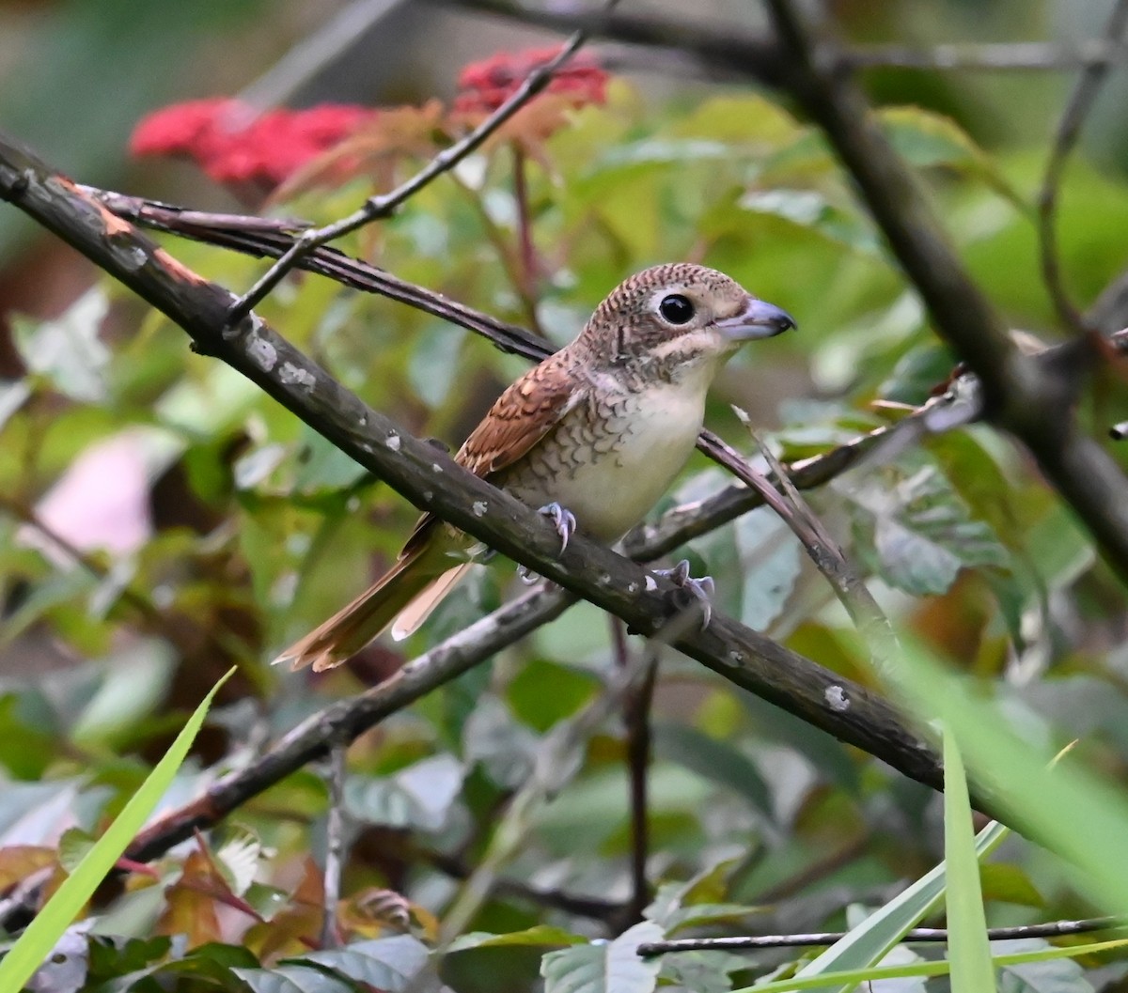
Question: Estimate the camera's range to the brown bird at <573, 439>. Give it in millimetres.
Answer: 541 millimetres.

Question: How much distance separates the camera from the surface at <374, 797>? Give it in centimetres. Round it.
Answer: 55 centimetres.

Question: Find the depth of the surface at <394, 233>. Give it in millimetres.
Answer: 601 millimetres.

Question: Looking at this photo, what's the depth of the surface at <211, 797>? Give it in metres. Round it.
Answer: 0.52 metres.

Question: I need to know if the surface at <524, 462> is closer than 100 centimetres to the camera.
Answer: Yes.

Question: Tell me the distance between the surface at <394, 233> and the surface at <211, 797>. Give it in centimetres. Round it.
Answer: 17 centimetres.

